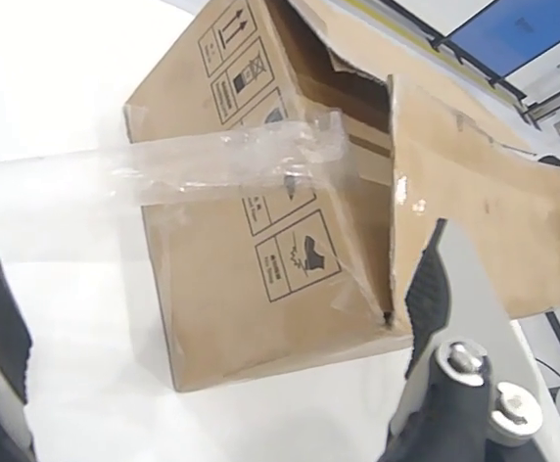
Q1. Is pixel (205, 67) less than 170 millimeters away from where the picture was taken? (yes/no)
A1. no

Q2. which one is more distant pixel (437, 17) or pixel (87, 16)
A2. pixel (437, 17)

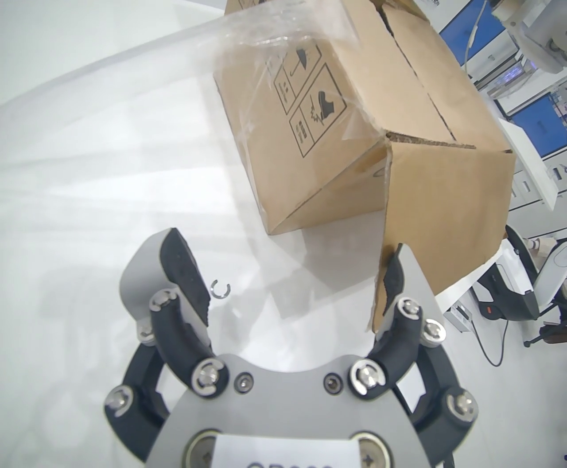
Q3. Is pixel (271, 187) less than 410 millimeters away from where the picture was taken? (yes/no)
A3. yes

Q4. which one is more distant pixel (220, 258) or pixel (391, 191)
A4. pixel (220, 258)

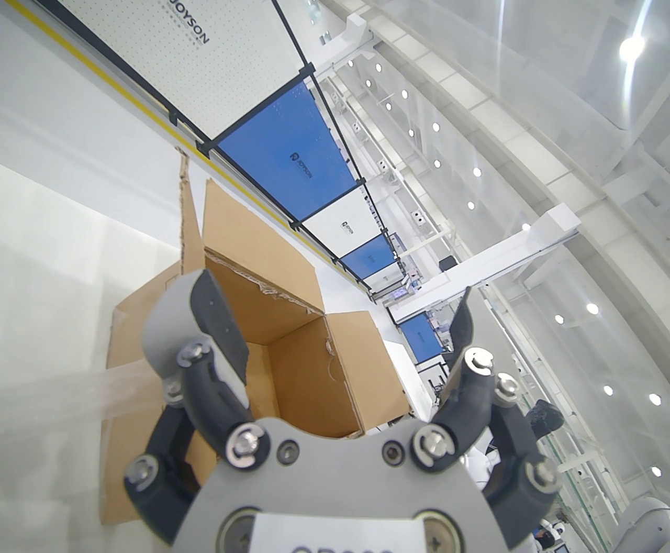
Q5. Is pixel (601, 256) less than 8300 millimeters away from where the picture was taken? (yes/no)
A5. yes

Q6. which one is more distant pixel (295, 146) or pixel (190, 60)
A6. pixel (295, 146)

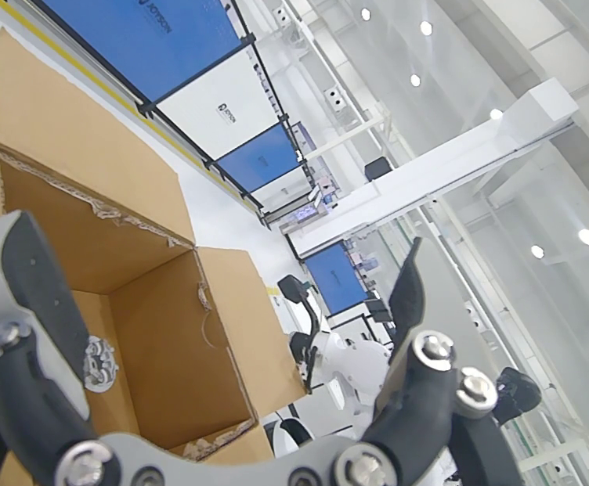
Q7. Is pixel (308, 91) less than 3400 millimeters away from where the picture was taken? (yes/no)
A7. no

Q8. which one is more distant pixel (171, 57) or pixel (217, 91)
A8. pixel (217, 91)

